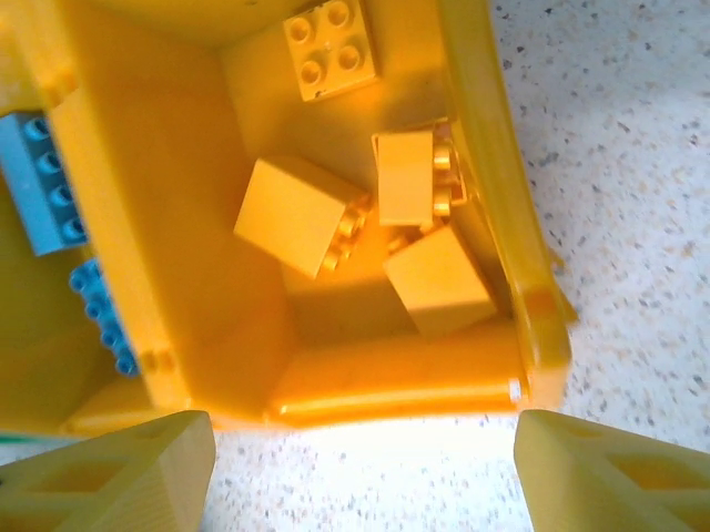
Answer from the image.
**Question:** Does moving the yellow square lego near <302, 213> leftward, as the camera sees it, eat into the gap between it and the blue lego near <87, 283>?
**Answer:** yes

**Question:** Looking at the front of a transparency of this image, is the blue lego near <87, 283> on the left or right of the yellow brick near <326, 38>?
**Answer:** left

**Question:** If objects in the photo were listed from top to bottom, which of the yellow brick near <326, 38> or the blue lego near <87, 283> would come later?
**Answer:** the blue lego

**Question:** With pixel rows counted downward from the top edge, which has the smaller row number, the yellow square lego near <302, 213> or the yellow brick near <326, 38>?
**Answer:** the yellow brick

